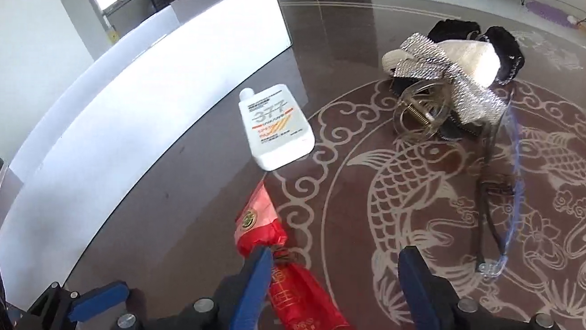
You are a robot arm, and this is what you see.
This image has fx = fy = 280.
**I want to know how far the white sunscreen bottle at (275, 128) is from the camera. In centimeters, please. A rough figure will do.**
21

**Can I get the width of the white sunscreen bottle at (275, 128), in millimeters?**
49

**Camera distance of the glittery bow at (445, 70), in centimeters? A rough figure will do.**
16

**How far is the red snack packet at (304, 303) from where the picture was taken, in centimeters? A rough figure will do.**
11

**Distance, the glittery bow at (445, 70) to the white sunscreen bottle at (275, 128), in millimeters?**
132

